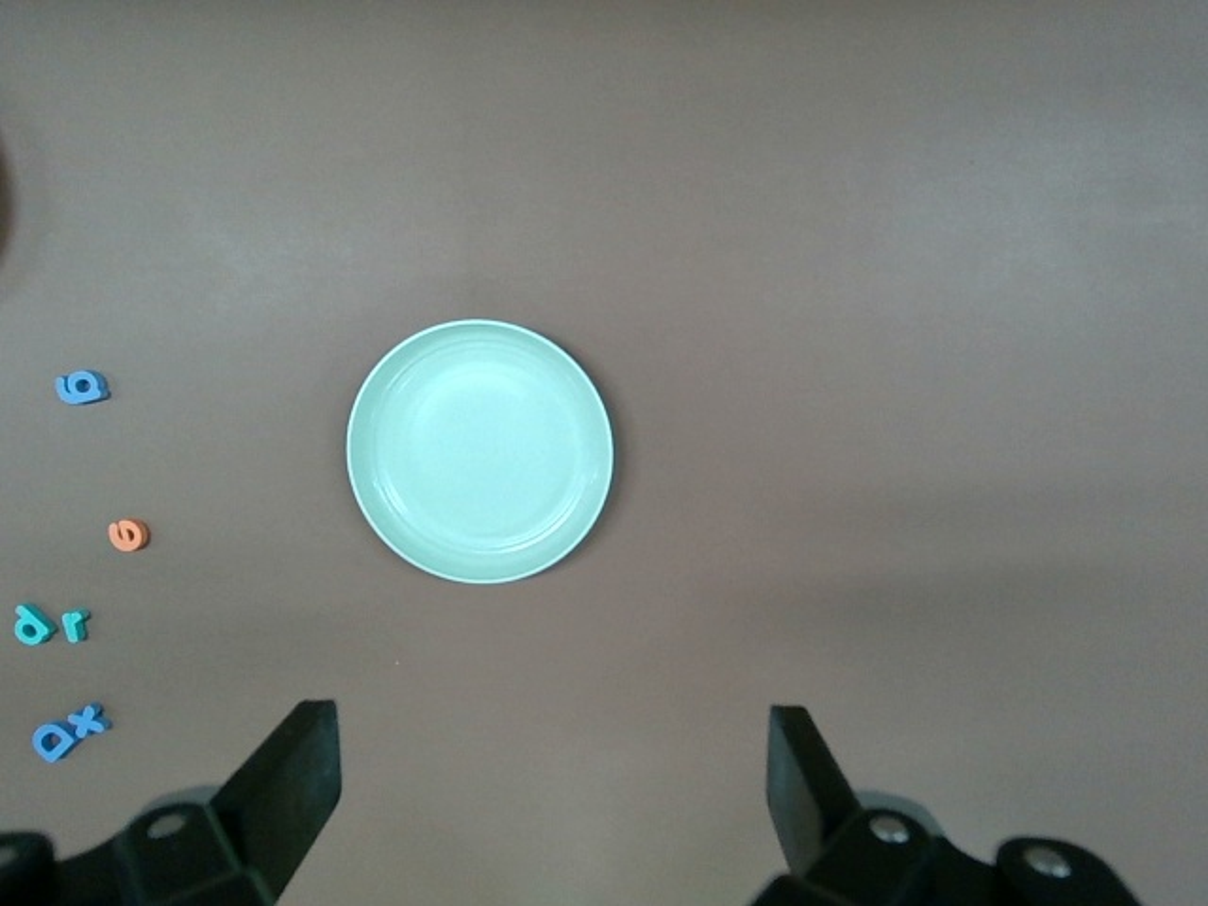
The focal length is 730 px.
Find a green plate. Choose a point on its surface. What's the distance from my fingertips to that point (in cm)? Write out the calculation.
Where the fingertips would meet: at (560, 721), depth: about 16.4 cm
Green plate: at (480, 450), depth: about 56.4 cm
Ahead = object depth - fingertip depth = 56.4 - 16.4 = 40.0 cm
Right of the fingertips: about -8.8 cm
Down from the fingertips: about -6.4 cm
Straight-line distance = sqrt(ahead^2 + right^2 + down^2) = sqrt(40.0^2 + (-8.8)^2 + (-6.4)^2) = 41.5 cm
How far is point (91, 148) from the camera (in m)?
0.539
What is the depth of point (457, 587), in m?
0.585
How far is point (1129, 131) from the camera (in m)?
0.525
